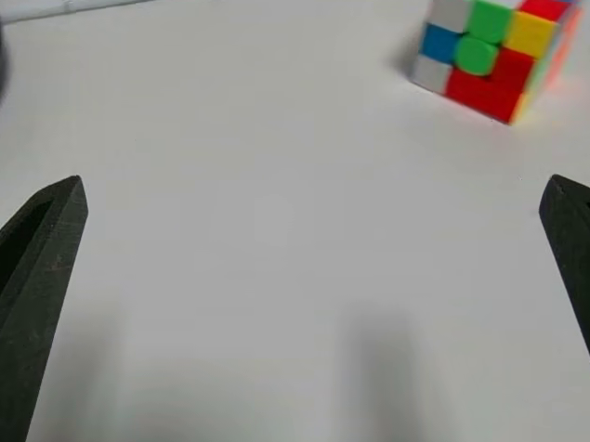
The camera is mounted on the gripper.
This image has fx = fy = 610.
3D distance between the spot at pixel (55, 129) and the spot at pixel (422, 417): 21.1 centimeters
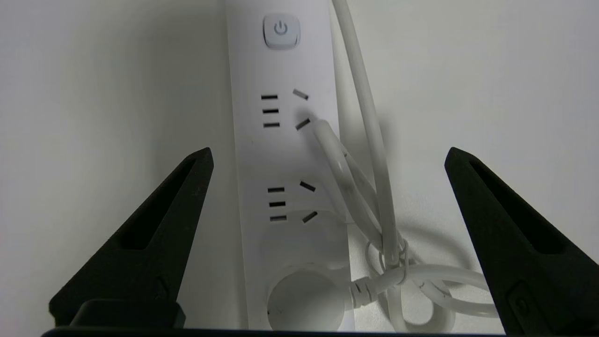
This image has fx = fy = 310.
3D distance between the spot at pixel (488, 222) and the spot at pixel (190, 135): 15.6 centimeters
